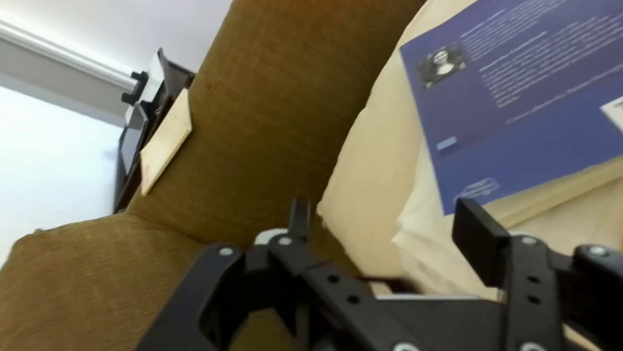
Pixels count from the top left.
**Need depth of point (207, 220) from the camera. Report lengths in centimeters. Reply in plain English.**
Approximately 69.7 centimetres.

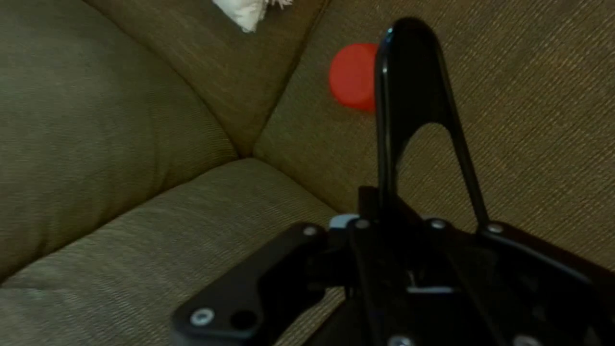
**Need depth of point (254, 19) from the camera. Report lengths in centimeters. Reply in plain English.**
Approximately 41.8 centimetres.

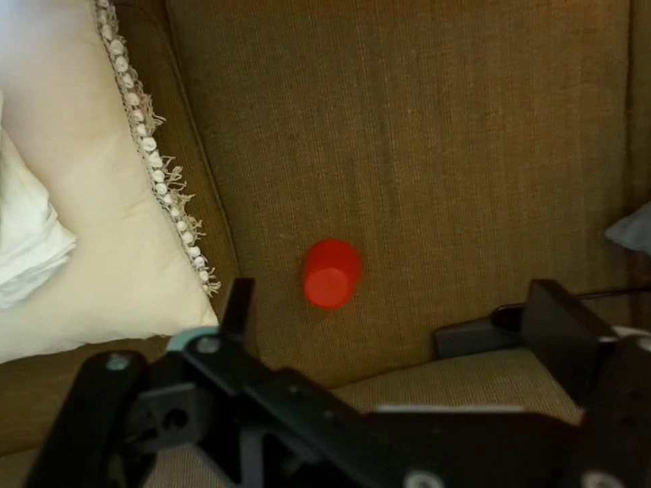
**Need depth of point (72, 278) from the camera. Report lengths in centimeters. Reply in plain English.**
Approximately 54.2 centimetres.

